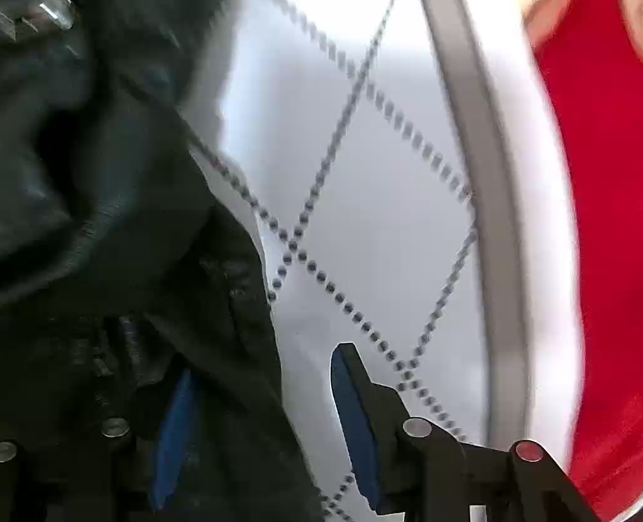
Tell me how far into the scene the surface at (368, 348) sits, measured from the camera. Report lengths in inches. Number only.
5.2

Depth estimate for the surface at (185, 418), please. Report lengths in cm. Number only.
8.3

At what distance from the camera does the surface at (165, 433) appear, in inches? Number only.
2.7

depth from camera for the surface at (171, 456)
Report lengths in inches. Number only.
2.7

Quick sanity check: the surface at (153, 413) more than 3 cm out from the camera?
Yes

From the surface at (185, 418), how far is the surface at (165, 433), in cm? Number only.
1.4

